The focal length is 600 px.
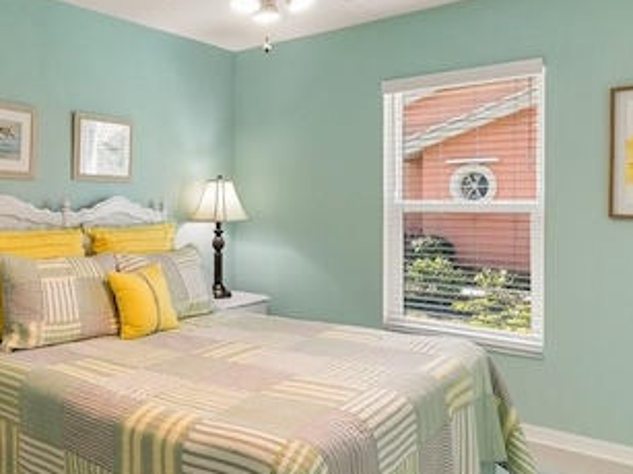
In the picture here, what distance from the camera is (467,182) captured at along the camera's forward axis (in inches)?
147

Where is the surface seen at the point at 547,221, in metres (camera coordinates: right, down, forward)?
(1.20, -0.09, 3.45)

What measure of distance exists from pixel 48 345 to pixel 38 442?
0.54 metres

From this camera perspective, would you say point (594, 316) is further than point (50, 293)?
Yes

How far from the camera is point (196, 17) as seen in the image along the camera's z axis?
3.66 metres

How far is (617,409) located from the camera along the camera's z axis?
131 inches

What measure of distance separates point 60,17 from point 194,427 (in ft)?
8.61

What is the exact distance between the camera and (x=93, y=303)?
267 cm

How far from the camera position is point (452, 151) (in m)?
3.78

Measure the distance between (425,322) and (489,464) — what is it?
1291 mm

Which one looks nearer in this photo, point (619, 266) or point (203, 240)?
point (619, 266)

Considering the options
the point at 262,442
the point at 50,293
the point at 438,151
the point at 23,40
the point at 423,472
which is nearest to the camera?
the point at 262,442

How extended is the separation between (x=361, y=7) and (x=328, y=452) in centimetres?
279

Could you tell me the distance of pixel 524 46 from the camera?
3434mm

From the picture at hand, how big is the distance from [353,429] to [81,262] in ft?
5.31

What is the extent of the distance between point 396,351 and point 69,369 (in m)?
1.29

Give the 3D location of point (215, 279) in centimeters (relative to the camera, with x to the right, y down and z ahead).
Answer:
(-71, 28, 411)

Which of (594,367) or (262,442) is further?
(594,367)

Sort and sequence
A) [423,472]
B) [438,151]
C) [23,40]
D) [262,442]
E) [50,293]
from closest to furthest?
[262,442] → [423,472] → [50,293] → [23,40] → [438,151]

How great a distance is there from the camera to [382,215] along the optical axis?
3.96 meters

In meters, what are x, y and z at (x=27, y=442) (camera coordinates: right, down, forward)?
(-1.03, 0.73, 2.06)

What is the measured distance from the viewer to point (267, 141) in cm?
441

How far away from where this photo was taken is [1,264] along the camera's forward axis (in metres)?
2.52
